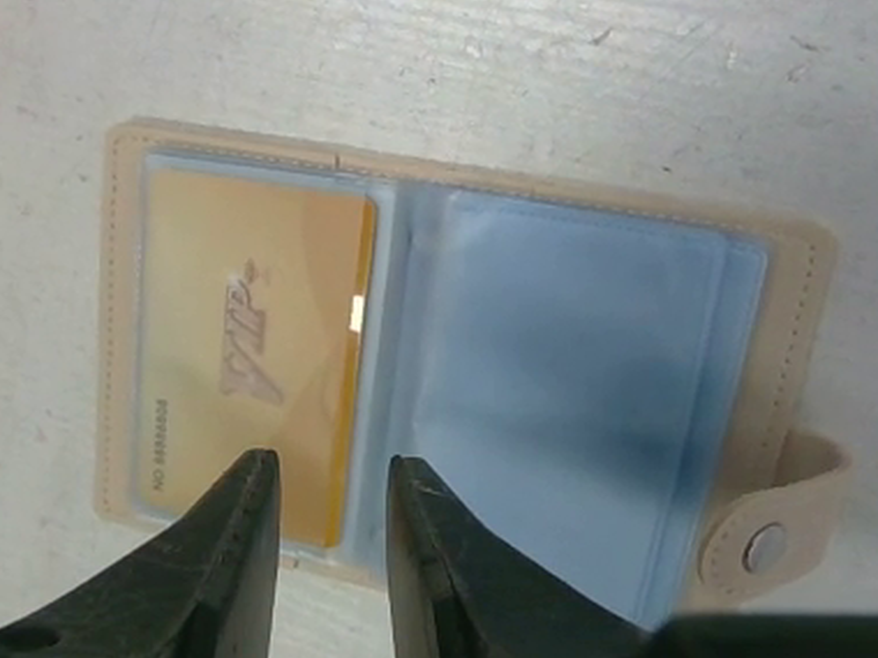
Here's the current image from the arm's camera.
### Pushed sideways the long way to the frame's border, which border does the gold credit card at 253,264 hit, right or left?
right

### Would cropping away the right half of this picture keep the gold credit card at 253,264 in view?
yes

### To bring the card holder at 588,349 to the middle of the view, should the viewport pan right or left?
right

